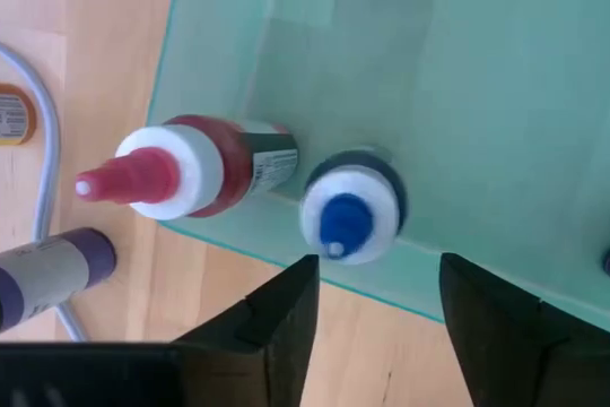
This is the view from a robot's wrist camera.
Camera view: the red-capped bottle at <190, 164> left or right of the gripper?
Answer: left
